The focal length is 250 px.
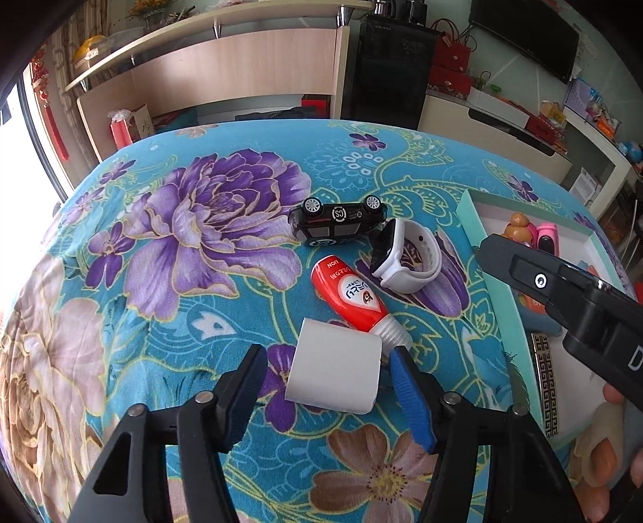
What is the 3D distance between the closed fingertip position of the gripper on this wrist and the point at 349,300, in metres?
0.030

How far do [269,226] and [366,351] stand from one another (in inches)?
4.90

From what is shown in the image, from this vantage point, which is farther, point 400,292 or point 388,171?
point 388,171

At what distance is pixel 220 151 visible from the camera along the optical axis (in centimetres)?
25.1

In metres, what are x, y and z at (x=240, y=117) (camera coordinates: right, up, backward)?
(-0.430, 0.832, -0.978)

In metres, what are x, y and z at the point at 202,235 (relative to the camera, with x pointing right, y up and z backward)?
(-0.100, 0.039, -0.178)

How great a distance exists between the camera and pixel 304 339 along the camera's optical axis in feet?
0.376

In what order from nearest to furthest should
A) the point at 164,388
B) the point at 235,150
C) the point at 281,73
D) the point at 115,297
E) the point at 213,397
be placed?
1. the point at 213,397
2. the point at 164,388
3. the point at 115,297
4. the point at 235,150
5. the point at 281,73

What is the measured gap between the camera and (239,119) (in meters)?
0.965

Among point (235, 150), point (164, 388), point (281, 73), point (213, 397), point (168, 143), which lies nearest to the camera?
point (213, 397)

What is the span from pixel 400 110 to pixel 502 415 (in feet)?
4.197

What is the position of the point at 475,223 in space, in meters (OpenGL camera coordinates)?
(0.126, 0.052, -0.178)

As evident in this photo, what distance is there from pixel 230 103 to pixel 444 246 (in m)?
1.596

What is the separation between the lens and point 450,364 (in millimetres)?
136

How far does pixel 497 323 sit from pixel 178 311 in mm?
228

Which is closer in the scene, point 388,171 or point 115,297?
point 115,297

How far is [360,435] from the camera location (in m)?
0.113

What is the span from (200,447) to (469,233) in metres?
0.234

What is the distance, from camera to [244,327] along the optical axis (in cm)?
14.1

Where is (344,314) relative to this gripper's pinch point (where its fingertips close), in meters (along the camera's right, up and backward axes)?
(0.011, 0.017, -0.011)

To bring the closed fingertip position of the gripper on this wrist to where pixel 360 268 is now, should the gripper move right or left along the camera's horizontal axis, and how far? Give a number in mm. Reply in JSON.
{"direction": "right", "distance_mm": 25}

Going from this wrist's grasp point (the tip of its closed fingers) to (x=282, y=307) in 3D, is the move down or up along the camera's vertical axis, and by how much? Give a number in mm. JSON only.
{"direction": "up", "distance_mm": 20}

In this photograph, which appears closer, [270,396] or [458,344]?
[270,396]

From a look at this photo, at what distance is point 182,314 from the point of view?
142mm

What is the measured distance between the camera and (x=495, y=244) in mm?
92

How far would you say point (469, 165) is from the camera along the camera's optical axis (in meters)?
0.267

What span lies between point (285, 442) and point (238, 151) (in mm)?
290
